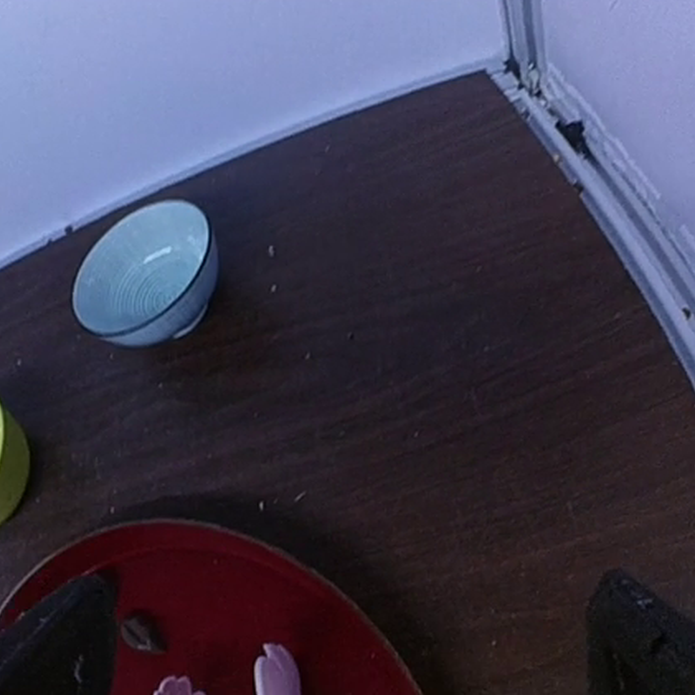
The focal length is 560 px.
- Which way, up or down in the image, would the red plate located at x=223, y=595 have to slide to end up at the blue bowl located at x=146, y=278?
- Up.
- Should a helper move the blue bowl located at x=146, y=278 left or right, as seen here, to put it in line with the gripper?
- Right.
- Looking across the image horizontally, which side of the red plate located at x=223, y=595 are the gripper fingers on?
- Right.
